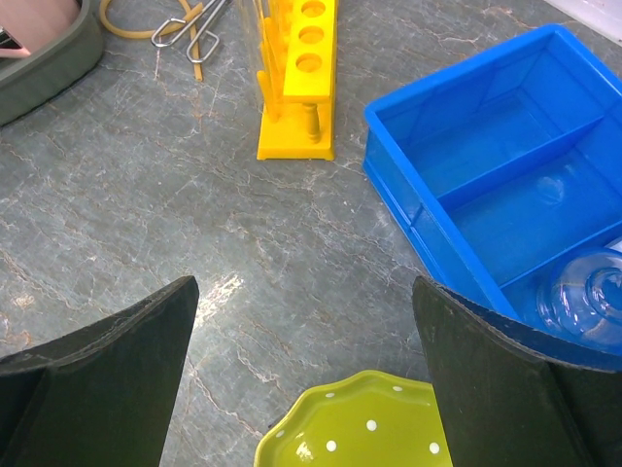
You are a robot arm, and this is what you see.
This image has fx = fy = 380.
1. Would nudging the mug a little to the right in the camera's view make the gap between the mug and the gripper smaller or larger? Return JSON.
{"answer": "smaller"}
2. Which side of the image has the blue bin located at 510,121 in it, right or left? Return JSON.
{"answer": "right"}
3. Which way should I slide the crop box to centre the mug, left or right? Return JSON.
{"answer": "left"}
